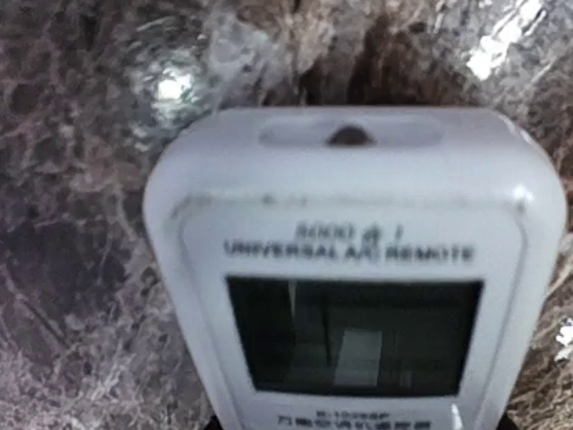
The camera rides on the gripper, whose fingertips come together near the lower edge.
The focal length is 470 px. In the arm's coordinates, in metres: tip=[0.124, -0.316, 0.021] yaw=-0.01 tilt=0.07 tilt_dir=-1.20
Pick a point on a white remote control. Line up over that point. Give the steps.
White remote control: at (355, 257)
Going straight down, the gripper lands at: (359, 428)
Gap right in the image ≈ -0.001 m
Gap up in the image ≈ 0.058 m
Image right, in the arm's axes = (cos(yaw), sin(yaw)) = (cos(-0.01), sin(-0.01)) = (1.000, -0.010)
Image up, in the arm's axes = (-sin(yaw), cos(yaw)) = (0.010, 1.000)
Move = gap right × image right + gap up × image up = -0.001 × (1.000, -0.010) + 0.058 × (0.010, 1.000) = (0.000, 0.058) m
Goal = tip + move = (0.124, -0.316) + (0.000, 0.058) = (0.124, -0.258) m
Distance to move = √(0.000² + 0.058²) = 0.058 m
Lined up before moving (within 0.02 m)? 0.058 ≥ 0.02, so no
